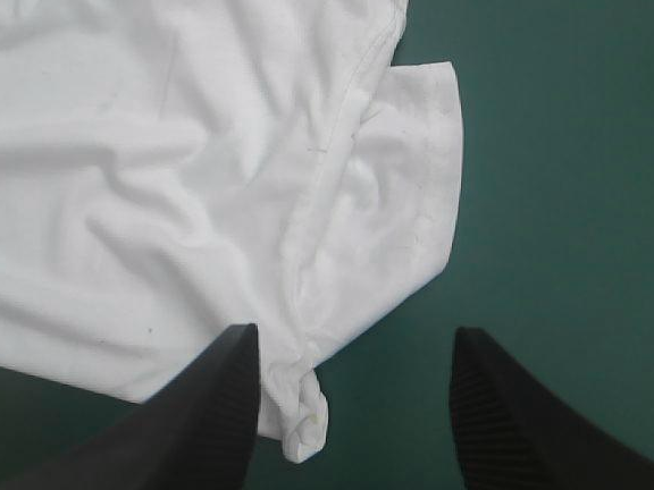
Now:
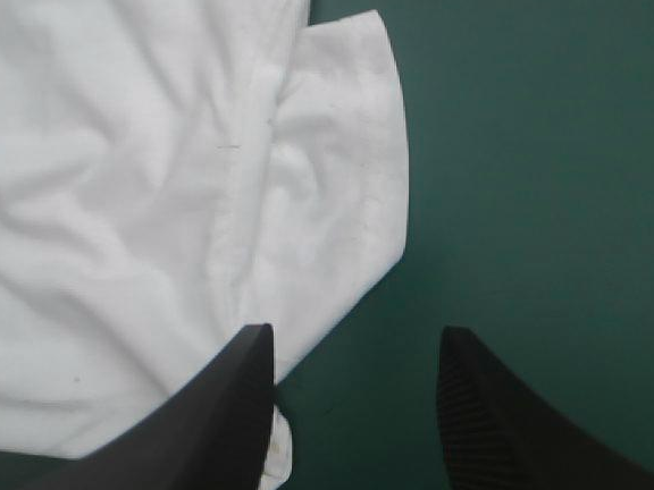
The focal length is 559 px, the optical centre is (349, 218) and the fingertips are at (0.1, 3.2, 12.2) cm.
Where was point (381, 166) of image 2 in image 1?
[437, 190]
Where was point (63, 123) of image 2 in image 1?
[177, 111]
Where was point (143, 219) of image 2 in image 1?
[232, 201]
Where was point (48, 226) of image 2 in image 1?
[151, 194]
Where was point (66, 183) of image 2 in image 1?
[172, 161]
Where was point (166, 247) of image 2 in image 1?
[248, 228]
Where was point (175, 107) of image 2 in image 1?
[274, 113]
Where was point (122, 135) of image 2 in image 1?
[225, 129]
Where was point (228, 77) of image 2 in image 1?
[326, 93]
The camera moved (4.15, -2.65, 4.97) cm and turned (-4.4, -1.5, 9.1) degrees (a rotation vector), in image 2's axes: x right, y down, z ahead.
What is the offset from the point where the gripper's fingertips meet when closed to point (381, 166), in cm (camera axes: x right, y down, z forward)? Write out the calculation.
Match in image 1: (437, 190)
Lens distortion: small
Corrected for the turn = (437, 190) rotated by (4.4, 1.5, -9.1) degrees = (444, 132)
Parallax in x = 444 - 381 = 63 px
Pixels from centre = 444 - 349 = 95 px
Depth = (focal length * move right - pixels from centre * move ahead) / parallax = (559 * 4.15 - 95 * 4.97) / 63 = (2319.85 - 472.15) / 63 = 1847.7 / 63 = 29.3 cm
Right of the camera = (x - centre x) * depth / focal length = (381 - 349) * 29.3 / 559 = 1.7 cm
Down from the camera = (y - centre y) * depth / focal length = (166 - 218) * 29.3 / 559 = -2.7 cm
Offset = (right, down, depth) - fingertips = (1.7, -2.7, 29.3) - (0.1, 3.2, 12.2) = (1.6, -5.9, 17.1) cm
Between the fingers? no
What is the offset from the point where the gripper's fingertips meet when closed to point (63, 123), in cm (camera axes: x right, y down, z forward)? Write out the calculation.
Match in image 1: (177, 111)
Lens distortion: small
Corrected for the turn = (177, 111) rotated by (4.4, 1.5, -9.1) degrees = (172, 95)
Parallax in x = 172 - 63 = 109 px
Pixels from centre = 172 - 349 = -177 px
Depth = (focal length * move right - pixels from centre * move ahead) / parallax = (559 * 4.15 - (-177) * 4.97) / 109 = (2319.85 - (-879.69)) / 109 = 3199.54 / 109 = 29.4 cm
Right of the camera = (x - centre x) * depth / focal length = (63 - 349) * 29.4 / 559 = -15.0 cm
Down from the camera = (y - centre y) * depth / focal length = (123 - 218) * 29.4 / 559 = -5.0 cm
Offset = (right, down, depth) - fingertips = (-15.0, -5.0, 29.4) - (0.1, 3.2, 12.2) = (-15.1, -8.2, 17.2) cm
Between the fingers? no
